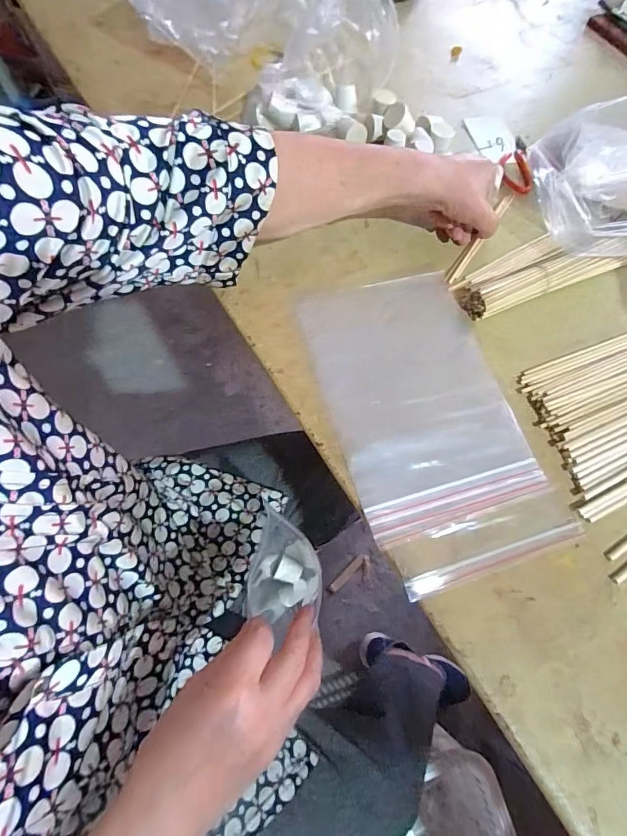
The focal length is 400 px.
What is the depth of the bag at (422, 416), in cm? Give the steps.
Edge pixels: (343, 289), (497, 566)
True size ≈ 28.9 cm
Size in pixels = √((497 − 343)² + (566 − 289)²) = 317 px
Distance from the camera = focal length × true size ÷ size in pixels = 400 × 28.9 ÷ 317 = 36.5 cm
